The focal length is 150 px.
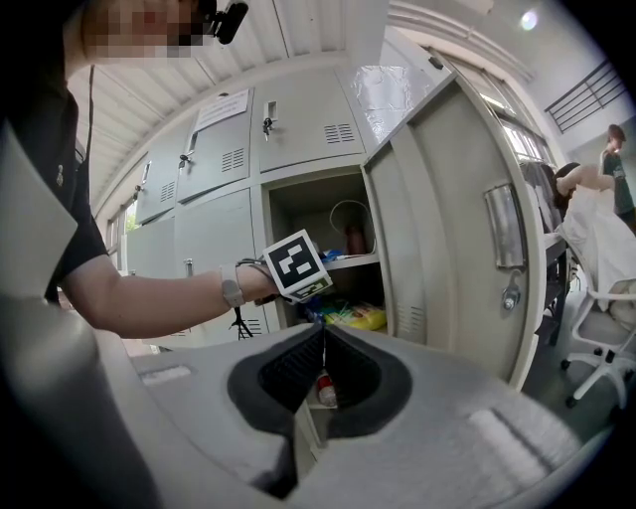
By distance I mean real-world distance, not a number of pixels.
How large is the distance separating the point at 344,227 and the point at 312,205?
21.5cm

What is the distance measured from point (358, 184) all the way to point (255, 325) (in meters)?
0.485

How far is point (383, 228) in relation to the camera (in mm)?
302

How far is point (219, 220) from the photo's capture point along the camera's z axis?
0.338 metres

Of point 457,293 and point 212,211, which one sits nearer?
point 457,293

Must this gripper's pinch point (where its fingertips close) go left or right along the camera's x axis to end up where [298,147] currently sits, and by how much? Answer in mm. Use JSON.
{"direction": "left", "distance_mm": 48}

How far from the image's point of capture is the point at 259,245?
327 millimetres

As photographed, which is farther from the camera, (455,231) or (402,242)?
(402,242)

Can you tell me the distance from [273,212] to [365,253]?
0.424 metres

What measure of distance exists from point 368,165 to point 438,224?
207 millimetres

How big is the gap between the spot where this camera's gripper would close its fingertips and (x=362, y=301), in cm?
44.6

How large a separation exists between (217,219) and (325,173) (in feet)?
0.973

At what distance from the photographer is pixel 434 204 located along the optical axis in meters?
0.177

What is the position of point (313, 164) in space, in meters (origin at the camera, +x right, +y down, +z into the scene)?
(-0.017, -0.206, 0.323)

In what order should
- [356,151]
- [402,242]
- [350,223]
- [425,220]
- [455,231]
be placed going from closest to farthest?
[455,231] < [425,220] < [402,242] < [356,151] < [350,223]

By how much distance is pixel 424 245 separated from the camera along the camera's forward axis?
20.3 centimetres

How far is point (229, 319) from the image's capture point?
32.9cm

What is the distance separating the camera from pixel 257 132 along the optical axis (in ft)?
1.111

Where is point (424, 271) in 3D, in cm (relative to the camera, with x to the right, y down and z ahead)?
(16.1, 3.0, 20.6)

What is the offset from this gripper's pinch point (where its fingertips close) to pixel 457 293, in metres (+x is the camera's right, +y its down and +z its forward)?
(0.198, 0.005, 0.057)

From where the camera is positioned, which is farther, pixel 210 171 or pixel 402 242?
pixel 210 171

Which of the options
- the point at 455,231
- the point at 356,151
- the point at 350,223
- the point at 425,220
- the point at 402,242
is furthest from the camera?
the point at 350,223

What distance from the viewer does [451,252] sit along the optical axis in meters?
0.168

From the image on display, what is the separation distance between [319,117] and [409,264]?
16.80 inches

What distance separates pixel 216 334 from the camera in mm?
331

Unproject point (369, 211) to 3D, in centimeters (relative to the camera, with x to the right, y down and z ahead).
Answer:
(16.7, -14.3, 49.9)

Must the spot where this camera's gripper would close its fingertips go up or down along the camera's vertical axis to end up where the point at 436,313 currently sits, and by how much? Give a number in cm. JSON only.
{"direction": "down", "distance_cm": 4.1}
